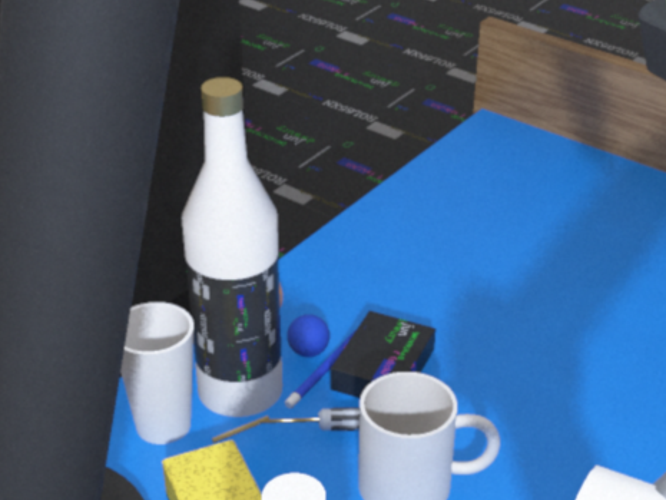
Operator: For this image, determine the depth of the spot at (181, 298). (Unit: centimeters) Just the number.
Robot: 222.7
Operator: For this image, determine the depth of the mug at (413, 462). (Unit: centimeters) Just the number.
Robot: 93.7
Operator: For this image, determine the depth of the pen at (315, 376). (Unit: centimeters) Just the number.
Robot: 110.3
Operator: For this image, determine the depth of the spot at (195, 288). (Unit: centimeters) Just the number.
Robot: 100.8
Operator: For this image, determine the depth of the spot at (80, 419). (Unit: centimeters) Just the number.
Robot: 61.5
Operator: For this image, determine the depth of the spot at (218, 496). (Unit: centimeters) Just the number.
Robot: 94.0
